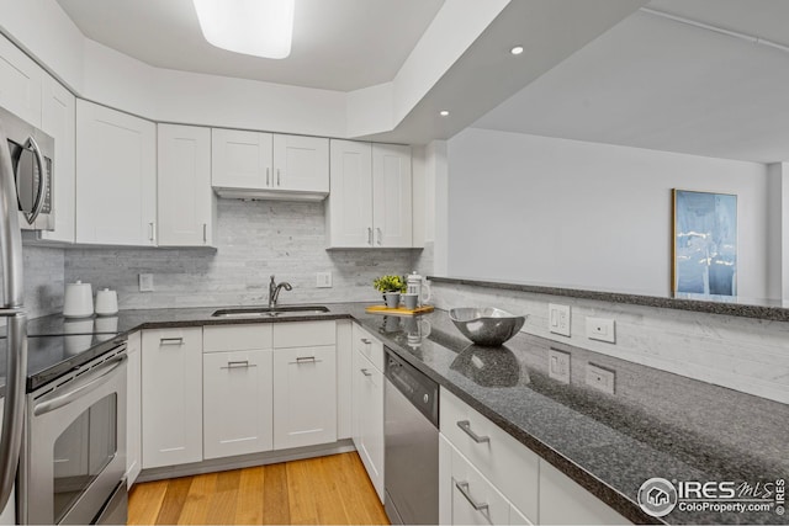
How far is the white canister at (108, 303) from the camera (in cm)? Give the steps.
Opposite edges: (106, 288), (106, 315)
True size ≈ 17.1 cm
Size in the image = 315 − 288 = 27 px
Focal length ≈ 390 px
Depth = focal length × true size ÷ size in the image = 390 × 17.1 ÷ 27 = 247.0 cm
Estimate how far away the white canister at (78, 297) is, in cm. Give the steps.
Opposite edges: (78, 280), (78, 318)
True size ≈ 22.1 cm
Size in the image = 318 − 280 = 38 px
Depth = focal length × true size ÷ size in the image = 390 × 22.1 ÷ 38 = 226.8 cm
